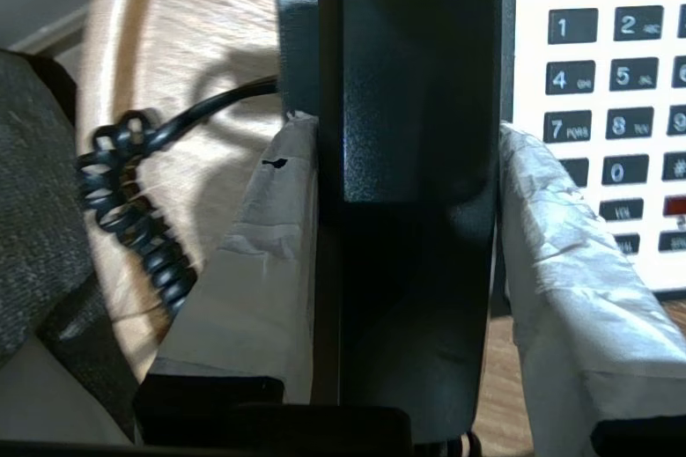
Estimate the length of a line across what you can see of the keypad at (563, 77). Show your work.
Actual size ≈ 1.4 cm
Edges: (546, 77), (593, 77)
Size in the image = 593 - 546 = 47 px
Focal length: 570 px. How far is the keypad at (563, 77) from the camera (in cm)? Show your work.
Depth = focal length · actual size / size in the image = 570 · 1.4 / 47 = 17.0 cm
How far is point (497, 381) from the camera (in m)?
0.23
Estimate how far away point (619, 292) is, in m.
0.07
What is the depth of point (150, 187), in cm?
20.9
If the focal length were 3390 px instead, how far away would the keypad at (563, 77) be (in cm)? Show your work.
Depth = focal length · actual size / size in the image = 3390 · 1.4 / 47 = 101.0 cm
